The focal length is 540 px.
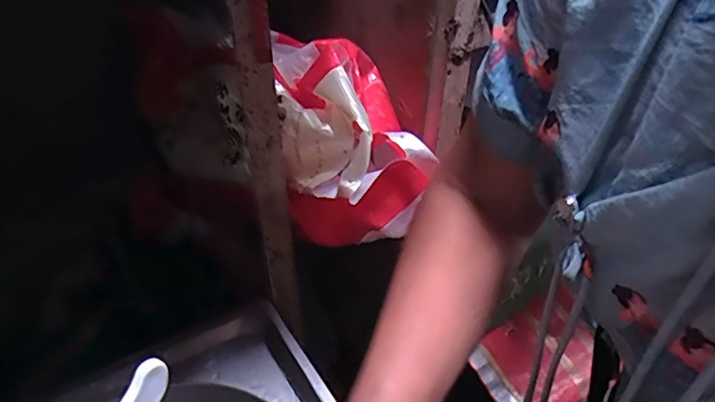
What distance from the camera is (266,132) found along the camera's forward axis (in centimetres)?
41.4

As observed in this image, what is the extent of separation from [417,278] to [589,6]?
0.185 metres

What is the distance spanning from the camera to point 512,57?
0.306m

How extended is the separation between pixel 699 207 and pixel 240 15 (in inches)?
11.22

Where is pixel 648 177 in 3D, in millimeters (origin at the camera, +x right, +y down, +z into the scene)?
(119, -10, 223)

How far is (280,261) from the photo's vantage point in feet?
1.636

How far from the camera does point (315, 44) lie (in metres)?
0.487

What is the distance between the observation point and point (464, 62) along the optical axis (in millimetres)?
445

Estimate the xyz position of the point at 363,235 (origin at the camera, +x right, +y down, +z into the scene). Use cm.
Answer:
(0.6, 3.1, 49.1)

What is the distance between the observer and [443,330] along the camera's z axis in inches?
13.19

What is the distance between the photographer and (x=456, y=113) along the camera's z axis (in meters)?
0.470

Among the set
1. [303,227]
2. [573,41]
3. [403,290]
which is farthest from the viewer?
[303,227]

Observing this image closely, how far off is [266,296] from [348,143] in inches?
6.90

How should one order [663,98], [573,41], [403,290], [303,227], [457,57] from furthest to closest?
1. [303,227]
2. [457,57]
3. [403,290]
4. [573,41]
5. [663,98]

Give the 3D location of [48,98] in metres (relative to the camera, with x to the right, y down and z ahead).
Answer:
(-0.396, -0.132, 0.697)

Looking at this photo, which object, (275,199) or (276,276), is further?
(276,276)

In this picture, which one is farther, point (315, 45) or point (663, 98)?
point (315, 45)

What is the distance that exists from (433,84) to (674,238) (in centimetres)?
27.1

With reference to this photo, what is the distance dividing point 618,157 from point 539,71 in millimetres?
66

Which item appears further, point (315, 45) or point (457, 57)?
point (315, 45)

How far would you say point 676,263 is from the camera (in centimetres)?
22.1

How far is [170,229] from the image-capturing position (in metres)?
0.691

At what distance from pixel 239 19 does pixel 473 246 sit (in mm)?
214
